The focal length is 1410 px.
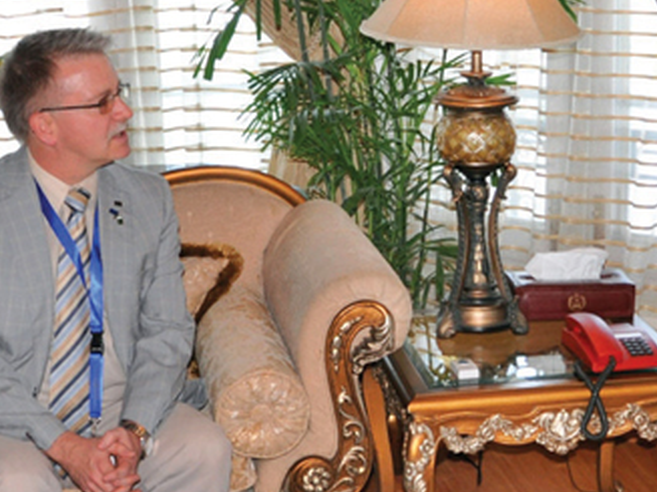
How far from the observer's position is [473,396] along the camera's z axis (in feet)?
9.62

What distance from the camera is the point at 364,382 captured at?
122 inches

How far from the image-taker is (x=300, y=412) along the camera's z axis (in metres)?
2.88

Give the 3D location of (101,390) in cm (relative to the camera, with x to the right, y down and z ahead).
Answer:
(-46, 30, 291)

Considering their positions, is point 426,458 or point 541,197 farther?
point 541,197

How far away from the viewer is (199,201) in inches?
136

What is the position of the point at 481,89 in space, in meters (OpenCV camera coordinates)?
(0.35, -0.36, 3.25)

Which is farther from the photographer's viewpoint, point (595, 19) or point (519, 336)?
point (595, 19)

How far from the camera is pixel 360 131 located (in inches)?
156

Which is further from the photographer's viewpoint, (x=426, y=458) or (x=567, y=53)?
(x=567, y=53)

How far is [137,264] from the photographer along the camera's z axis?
9.57 ft

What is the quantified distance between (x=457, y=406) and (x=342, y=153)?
1.15 metres

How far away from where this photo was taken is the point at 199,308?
131 inches

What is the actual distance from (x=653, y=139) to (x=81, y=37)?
6.84 ft

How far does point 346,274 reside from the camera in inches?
113

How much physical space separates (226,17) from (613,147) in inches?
50.7

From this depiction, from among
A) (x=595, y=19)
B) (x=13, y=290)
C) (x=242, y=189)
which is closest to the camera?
(x=13, y=290)

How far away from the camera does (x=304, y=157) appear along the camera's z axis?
3987mm

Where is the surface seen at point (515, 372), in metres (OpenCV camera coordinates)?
(0.40, 0.27, 3.03)

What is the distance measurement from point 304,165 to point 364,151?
0.45 metres

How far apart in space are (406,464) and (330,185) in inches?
48.3

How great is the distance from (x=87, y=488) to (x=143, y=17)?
83.3 inches

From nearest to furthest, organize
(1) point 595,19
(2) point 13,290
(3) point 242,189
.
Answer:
(2) point 13,290 → (3) point 242,189 → (1) point 595,19
